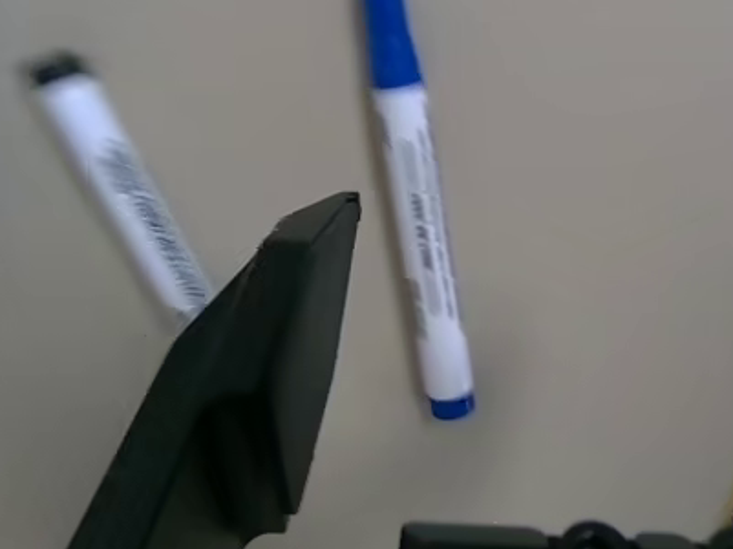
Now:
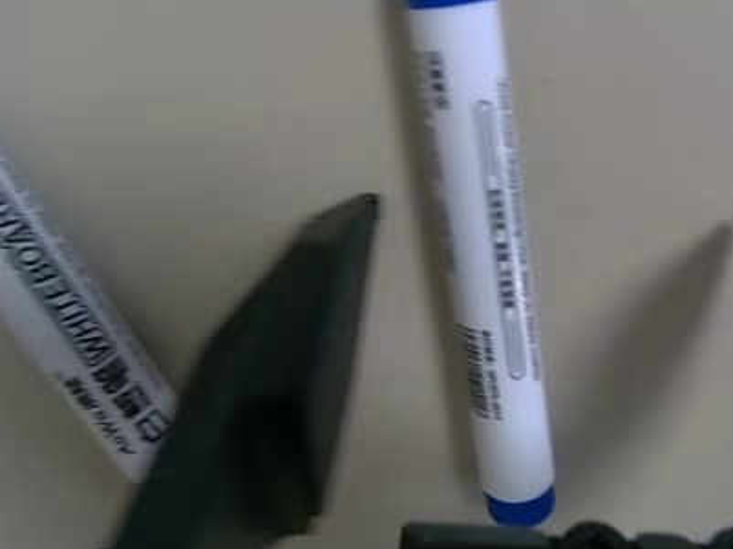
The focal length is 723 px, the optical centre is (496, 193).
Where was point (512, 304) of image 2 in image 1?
[430, 266]
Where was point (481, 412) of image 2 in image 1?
[419, 337]
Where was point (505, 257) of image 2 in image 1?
[422, 235]
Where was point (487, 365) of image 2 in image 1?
[420, 308]
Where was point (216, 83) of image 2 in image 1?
[258, 136]
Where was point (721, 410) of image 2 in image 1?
[581, 348]
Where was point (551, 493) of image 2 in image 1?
[471, 396]
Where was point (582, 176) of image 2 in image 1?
[477, 190]
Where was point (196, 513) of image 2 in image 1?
on the gripper
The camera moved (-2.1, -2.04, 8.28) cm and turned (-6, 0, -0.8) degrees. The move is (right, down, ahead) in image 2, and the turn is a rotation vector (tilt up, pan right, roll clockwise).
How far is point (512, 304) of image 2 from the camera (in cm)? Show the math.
Same point in image 1: (430, 266)
Lens distortion: small
With the camera's turn undone = (430, 266) rotated by (6, 0, 0.8) degrees = (430, 189)
Shift in y = 189 - 304 = -115 px
Pixels from centre = 189 - 193 = -4 px
Depth = (focal length * move down - pixels from centre * move ahead) / shift = (723 * (-2.04) - (-4) * 8.28) / (-115) = (-1474.92 - (-33.12)) / (-115) = -1441.8 / (-115) = 12.5 cm
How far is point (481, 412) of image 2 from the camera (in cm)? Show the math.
Same point in image 1: (419, 337)
Lens distortion: small
With the camera's turn undone = (419, 337) rotated by (6, 0, 0.8) degrees = (419, 259)
Shift in y = 259 - 412 = -153 px
Pixels from centre = 259 - 193 = 66 px
Depth = (focal length * move down - pixels from centre * move ahead) / shift = (723 * (-2.04) - 66 * 8.28) / (-153) = (-1474.92 - 546.48) / (-153) = -2021.4 / (-153) = 13.2 cm
